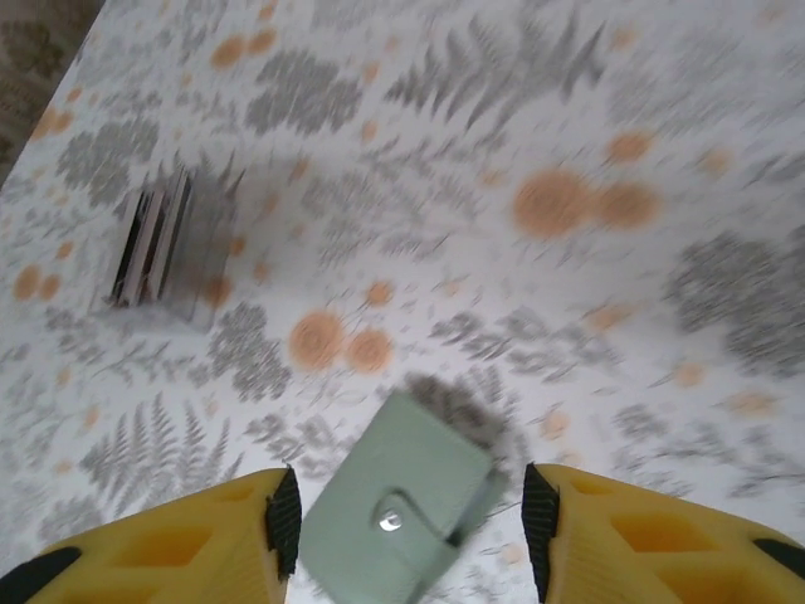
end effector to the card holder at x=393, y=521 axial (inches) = 4.2
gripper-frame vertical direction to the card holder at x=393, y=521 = down
